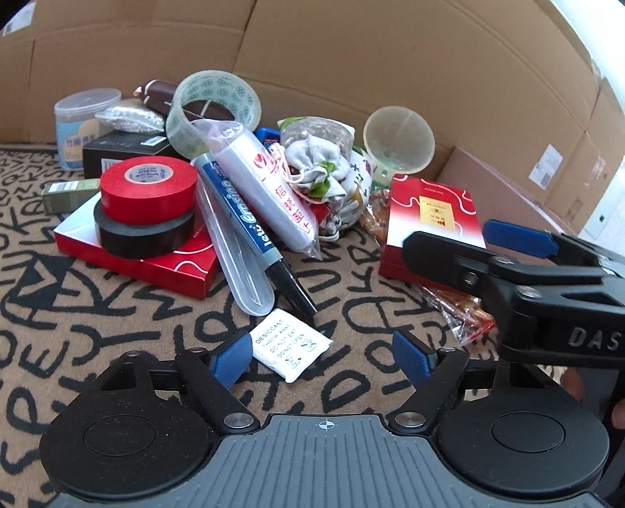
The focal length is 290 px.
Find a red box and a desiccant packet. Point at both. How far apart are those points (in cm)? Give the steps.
Red box: at (187, 270), depth: about 16.9 cm
Desiccant packet: at (285, 344), depth: about 17.1 cm
Offset in the image plane: about 7.6 cm
Depth offset = 17.1 - 16.9 = 0.2 cm
Straight-line distance = sqrt(offset in the image plane^2 + depth offset^2) = sqrt(7.6^2 + 0.2^2) = 7.6 cm
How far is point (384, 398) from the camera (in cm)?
16.5
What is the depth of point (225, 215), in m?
0.196
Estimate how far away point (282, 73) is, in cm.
30.9
